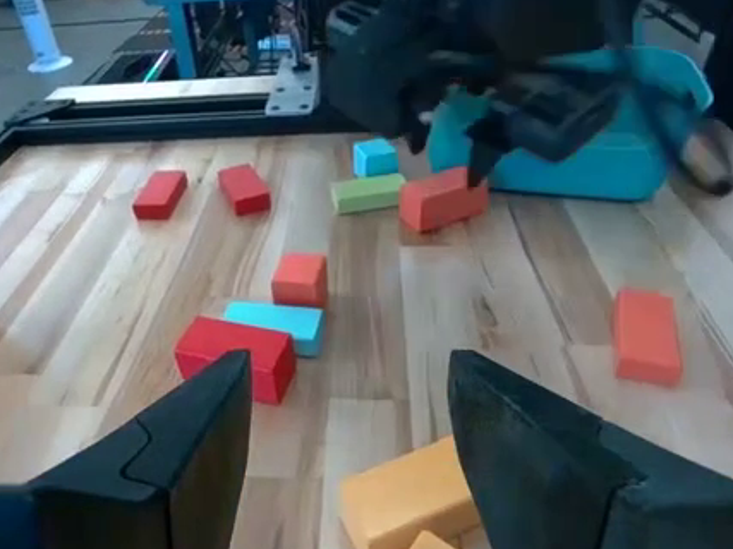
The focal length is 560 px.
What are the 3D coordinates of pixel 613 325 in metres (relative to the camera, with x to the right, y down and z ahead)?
(0.146, 0.030, 0.348)

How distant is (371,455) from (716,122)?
50.3 cm

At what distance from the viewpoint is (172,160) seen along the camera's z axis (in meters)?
0.541

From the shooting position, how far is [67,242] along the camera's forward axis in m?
0.432

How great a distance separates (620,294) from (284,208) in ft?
0.847

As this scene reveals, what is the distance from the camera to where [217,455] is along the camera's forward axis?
75mm

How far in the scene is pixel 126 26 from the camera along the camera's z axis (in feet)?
13.624

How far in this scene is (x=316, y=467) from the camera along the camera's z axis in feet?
0.897

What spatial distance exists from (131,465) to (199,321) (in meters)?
0.263

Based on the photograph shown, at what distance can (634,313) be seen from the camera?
0.336m

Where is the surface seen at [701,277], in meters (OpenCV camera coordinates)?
(0.216, 0.002, 0.386)

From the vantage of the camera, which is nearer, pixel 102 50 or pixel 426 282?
pixel 426 282

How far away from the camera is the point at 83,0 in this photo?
4.912 metres

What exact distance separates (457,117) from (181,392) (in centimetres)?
39.4

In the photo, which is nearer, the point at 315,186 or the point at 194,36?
the point at 315,186

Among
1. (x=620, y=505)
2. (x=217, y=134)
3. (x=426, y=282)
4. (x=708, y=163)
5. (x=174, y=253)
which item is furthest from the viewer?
(x=217, y=134)

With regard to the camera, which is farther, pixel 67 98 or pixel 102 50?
pixel 102 50

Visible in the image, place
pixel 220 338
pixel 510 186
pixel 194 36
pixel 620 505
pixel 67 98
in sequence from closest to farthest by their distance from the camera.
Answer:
1. pixel 620 505
2. pixel 220 338
3. pixel 510 186
4. pixel 67 98
5. pixel 194 36

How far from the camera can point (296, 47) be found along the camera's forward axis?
0.677 metres

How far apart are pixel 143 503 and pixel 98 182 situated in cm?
52.7

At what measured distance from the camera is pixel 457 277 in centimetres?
39.0

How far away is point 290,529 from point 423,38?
0.799 ft

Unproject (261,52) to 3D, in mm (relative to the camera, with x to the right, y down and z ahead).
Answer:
(-477, -1006, 2486)
